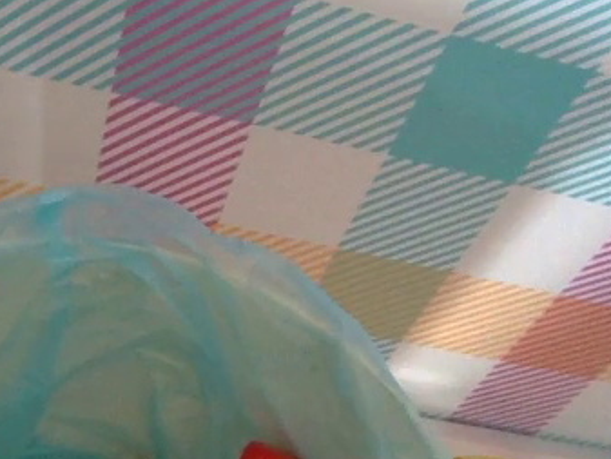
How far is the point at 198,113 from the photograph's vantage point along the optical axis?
428 millimetres

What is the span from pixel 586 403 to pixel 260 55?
1.496 ft

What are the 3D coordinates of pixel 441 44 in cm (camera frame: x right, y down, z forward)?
(7.4, -10.2, 40.5)

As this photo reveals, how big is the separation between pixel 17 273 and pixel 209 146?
210 mm

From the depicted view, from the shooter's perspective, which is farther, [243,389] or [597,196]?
[597,196]

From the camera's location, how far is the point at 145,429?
1.112ft

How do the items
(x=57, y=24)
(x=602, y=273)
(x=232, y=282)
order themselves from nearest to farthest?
(x=232, y=282)
(x=57, y=24)
(x=602, y=273)

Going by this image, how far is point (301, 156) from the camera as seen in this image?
0.46 metres

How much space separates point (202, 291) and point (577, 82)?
0.27 meters

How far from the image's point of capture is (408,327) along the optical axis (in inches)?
22.92

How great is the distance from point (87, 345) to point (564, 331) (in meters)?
0.42

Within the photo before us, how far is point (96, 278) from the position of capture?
269 millimetres

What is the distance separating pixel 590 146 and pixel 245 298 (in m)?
0.28

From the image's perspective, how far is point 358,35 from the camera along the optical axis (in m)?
0.40

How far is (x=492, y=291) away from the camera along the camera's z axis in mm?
556

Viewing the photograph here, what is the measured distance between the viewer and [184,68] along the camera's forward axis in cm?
40.5

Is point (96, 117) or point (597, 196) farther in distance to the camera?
point (597, 196)

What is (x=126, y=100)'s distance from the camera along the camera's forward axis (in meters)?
0.42

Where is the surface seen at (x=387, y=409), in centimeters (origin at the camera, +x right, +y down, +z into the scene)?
(2.9, 6.5, 26.6)

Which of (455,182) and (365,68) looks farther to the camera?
(455,182)

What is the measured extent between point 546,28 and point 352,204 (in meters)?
0.16

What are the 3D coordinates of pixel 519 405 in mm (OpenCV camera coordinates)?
(188, 156, 666)

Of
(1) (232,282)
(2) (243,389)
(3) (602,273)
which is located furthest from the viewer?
(3) (602,273)
